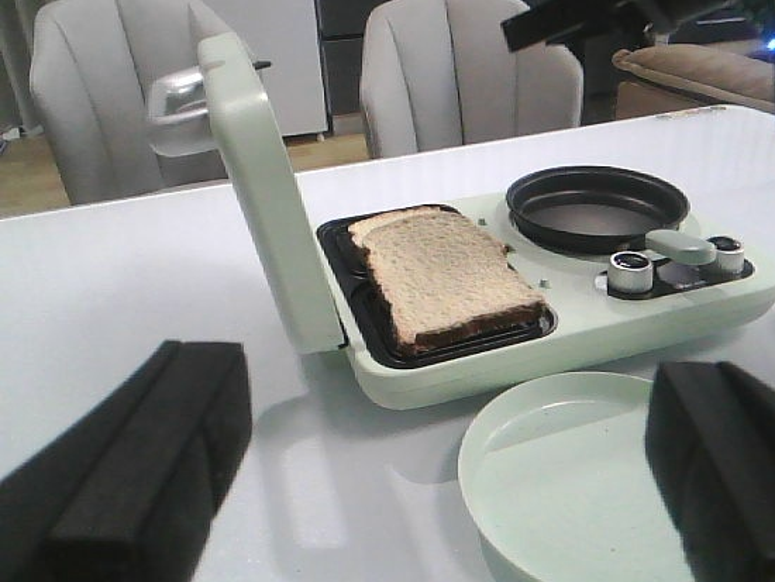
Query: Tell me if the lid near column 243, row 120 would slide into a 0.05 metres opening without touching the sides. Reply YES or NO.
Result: YES
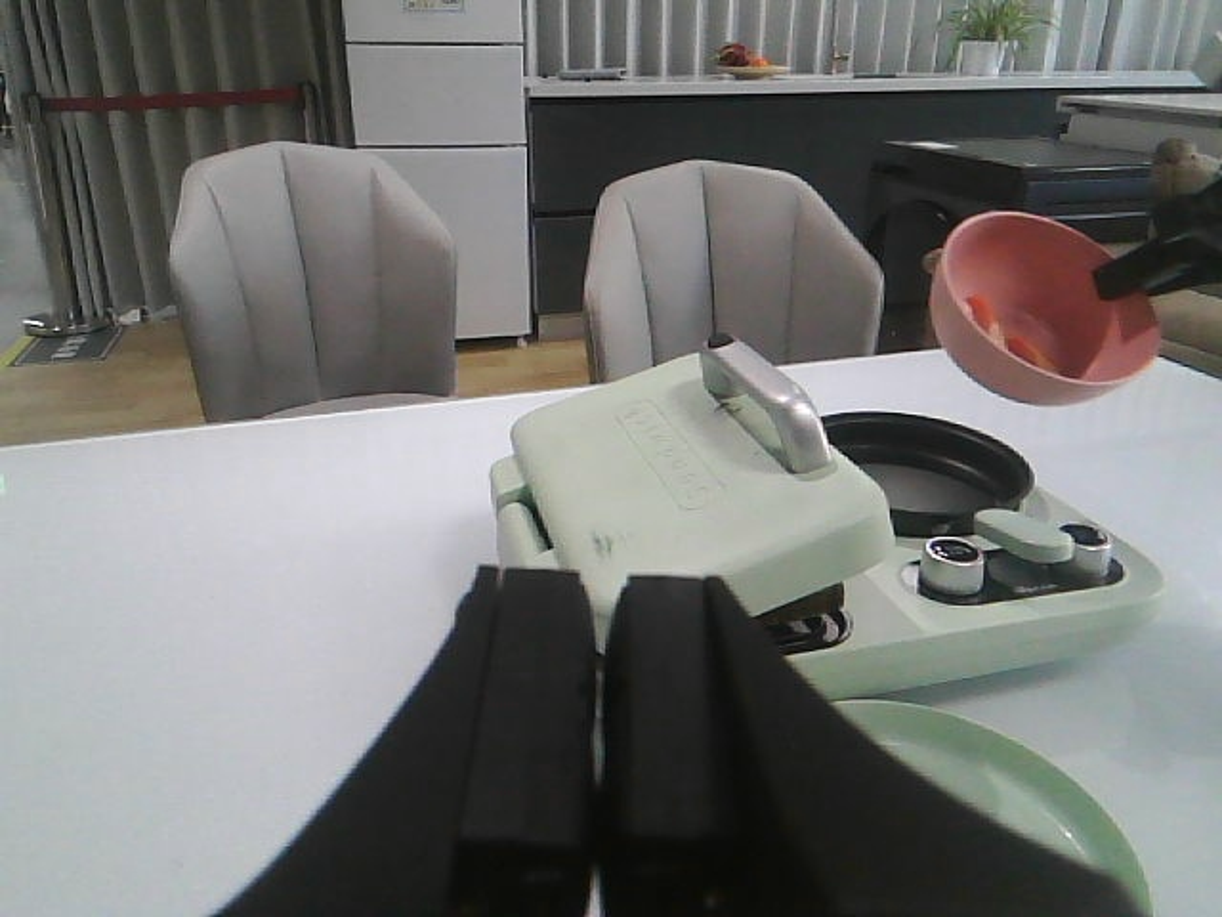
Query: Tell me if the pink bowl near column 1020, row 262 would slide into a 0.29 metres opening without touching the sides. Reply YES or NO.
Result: YES
